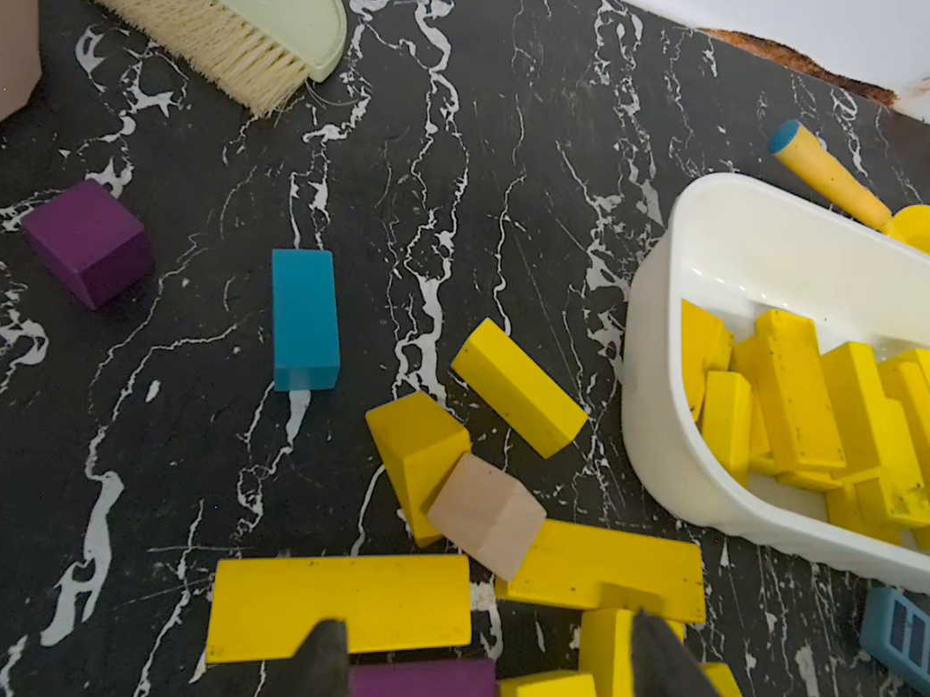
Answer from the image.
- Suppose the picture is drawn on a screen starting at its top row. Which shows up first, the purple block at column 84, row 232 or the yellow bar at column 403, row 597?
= the purple block
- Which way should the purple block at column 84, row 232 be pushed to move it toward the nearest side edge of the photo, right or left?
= left
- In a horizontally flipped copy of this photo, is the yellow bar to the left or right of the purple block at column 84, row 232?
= left
